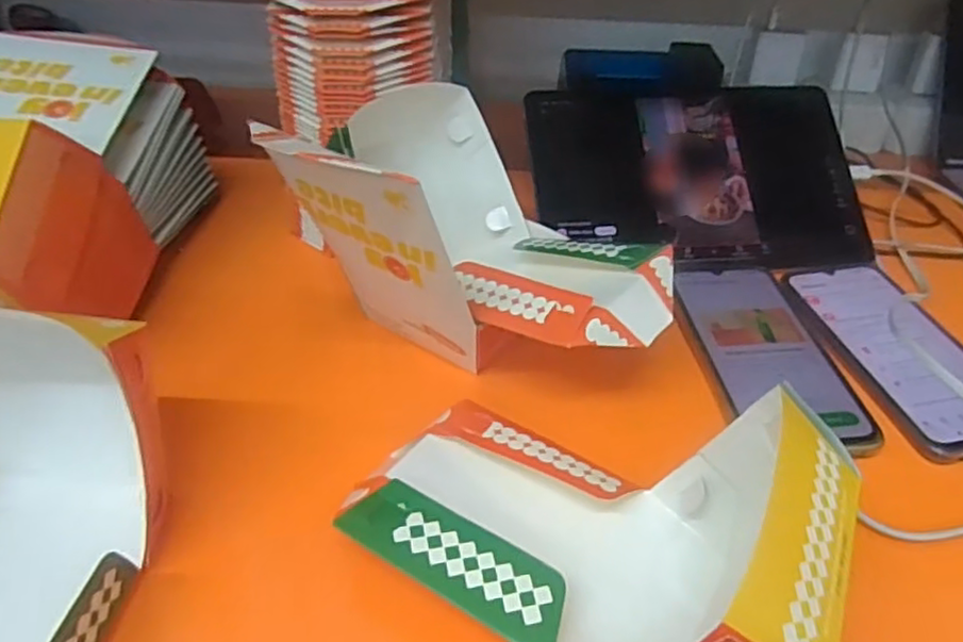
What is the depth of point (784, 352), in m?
0.44
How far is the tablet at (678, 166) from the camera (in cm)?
54.6
